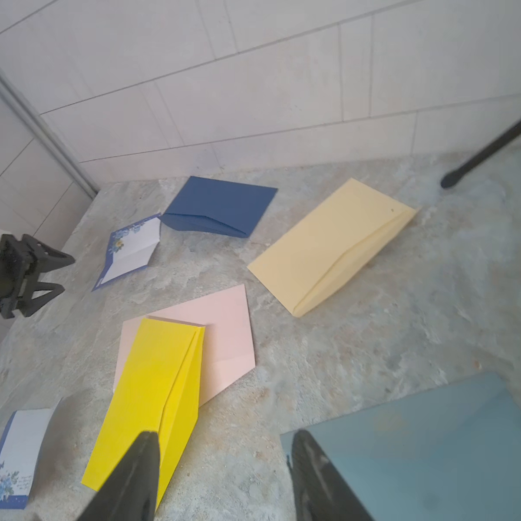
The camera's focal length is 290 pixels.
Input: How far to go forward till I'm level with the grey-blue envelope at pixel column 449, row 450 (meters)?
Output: 0.115 meters
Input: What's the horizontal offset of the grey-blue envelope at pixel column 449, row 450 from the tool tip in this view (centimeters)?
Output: 21.2 centimeters right
